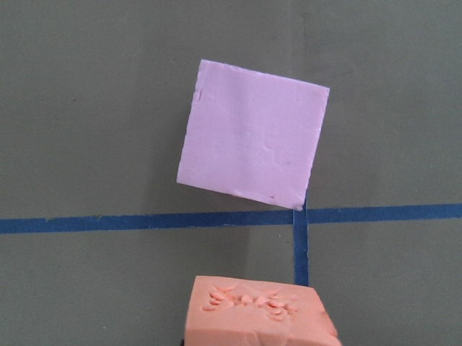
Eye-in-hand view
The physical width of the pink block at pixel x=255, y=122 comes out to 6.1 centimeters.
